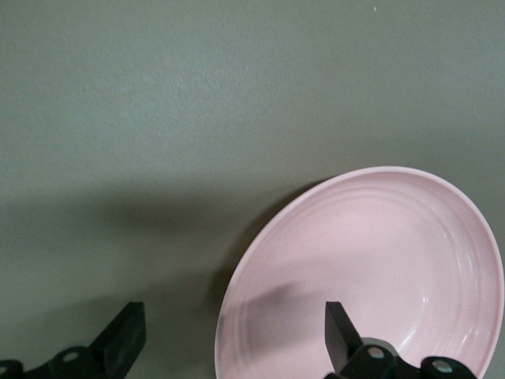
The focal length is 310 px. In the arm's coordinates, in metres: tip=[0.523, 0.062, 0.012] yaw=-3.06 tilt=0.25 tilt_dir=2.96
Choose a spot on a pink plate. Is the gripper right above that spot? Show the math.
Pink plate: at (390, 242)
Spot straight below the gripper: (235, 306)
Offset right in the image: about 0.109 m
Offset up in the image: about 0.021 m
Image right, in the arm's axes = (cos(yaw), sin(yaw)) = (cos(-3.06), sin(-3.06)) = (-0.997, -0.082)
Image up, in the arm's axes = (-sin(yaw), cos(yaw)) = (0.082, -0.997)
Move = offset right * image right + offset up * image up = 0.109 * (-0.997, -0.082) + 0.021 * (0.082, -0.997) = (-0.107, -0.030) m
New position = tip + move = (0.523, 0.062) + (-0.107, -0.030) = (0.416, 0.032) m
Distance to move = sqrt((-0.107)^2 + (-0.030)^2) = 0.111 m
Lined up (within 0.02 m)? 0.111 >= 0.02, so no
